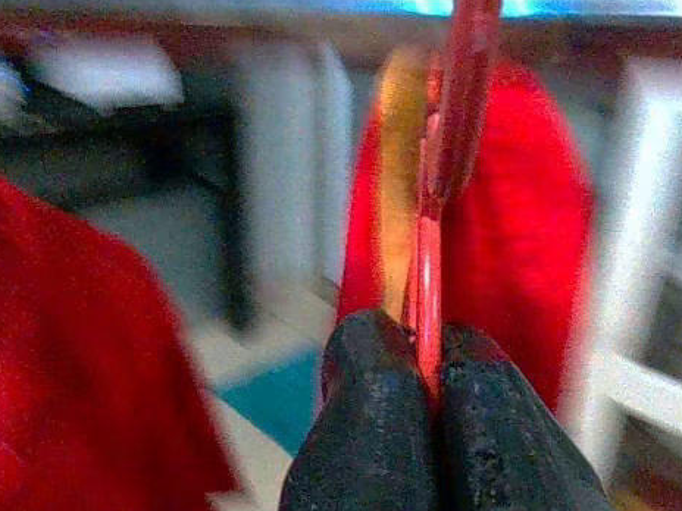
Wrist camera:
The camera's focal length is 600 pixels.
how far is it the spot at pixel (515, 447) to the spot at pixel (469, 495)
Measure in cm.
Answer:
0.7
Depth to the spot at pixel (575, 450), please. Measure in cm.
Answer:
6.6
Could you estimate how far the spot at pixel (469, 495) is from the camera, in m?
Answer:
0.060
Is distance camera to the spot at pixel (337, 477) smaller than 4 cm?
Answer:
nope
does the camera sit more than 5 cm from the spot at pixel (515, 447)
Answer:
yep
